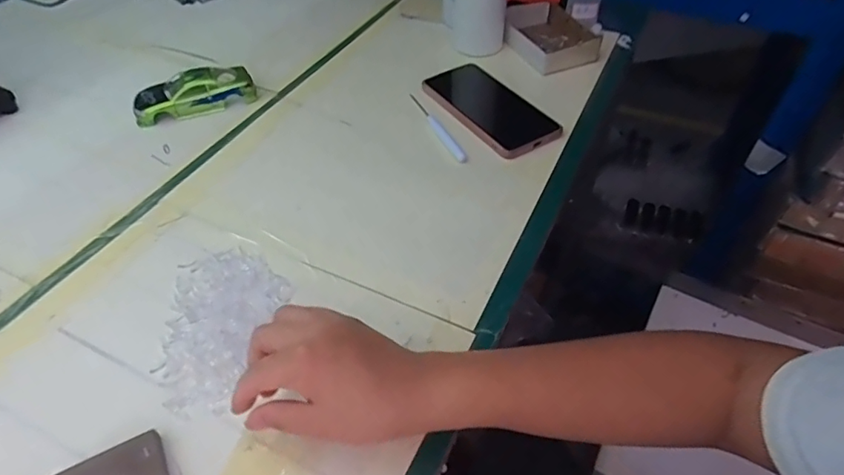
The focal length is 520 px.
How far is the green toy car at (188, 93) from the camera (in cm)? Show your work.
Opposite edges: (133, 107), (253, 79)
Real span across the view ≈ 13.7 cm
Span in pixels = √((253 - 133)² + (107 - 79)²) = 123 px
Depth = focal length · real span / span in pixels = 520 · 13.7 / 123 = 57.9 cm
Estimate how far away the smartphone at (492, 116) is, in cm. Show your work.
Opposite edges: (438, 74), (539, 146)
Real span across the view ≈ 13.9 cm
Span in pixels = √((539 - 438)² + (146 - 74)²) = 124 px
Depth = focal length · real span / span in pixels = 520 · 13.9 / 124 = 58.3 cm
